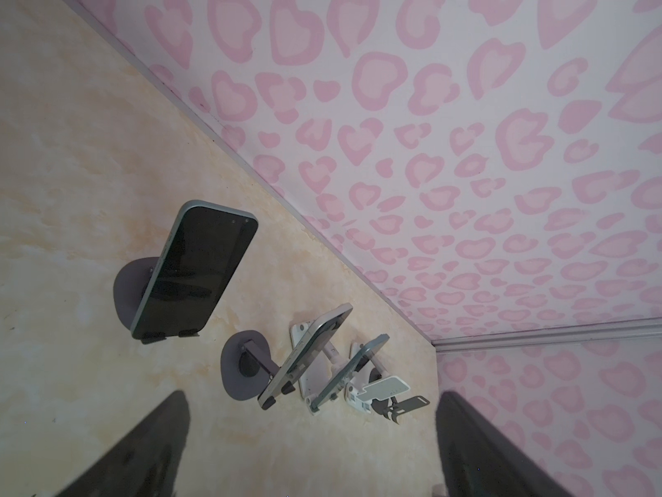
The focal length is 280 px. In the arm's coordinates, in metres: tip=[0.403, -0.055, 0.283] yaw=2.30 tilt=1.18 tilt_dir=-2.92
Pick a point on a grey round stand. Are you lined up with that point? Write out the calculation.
Grey round stand: pixel (246, 378)
Going straight down, the gripper lands at: (89, 402)
Gap right in the picture ≈ 0.169 m
Gap up in the picture ≈ 0.024 m
Picture right, in the arm's axes = (cos(yaw), sin(yaw)) = (cos(2.30), sin(2.30)) = (-0.666, 0.746)
Picture up, in the arm's axes = (-sin(yaw), cos(yaw)) = (-0.746, -0.666)
Move = gap right × picture right + gap up × picture up = 0.169 × (-0.666, 0.746) + 0.024 × (-0.746, -0.666) = (-0.130, 0.110) m
Goal = tip + move = (0.403, -0.055) + (-0.130, 0.110) = (0.273, 0.055) m
Length of the move = √((-0.130)² + 0.110²) = 0.170 m
Lined up (within 0.02 m)? 0.170 ≥ 0.02, so no
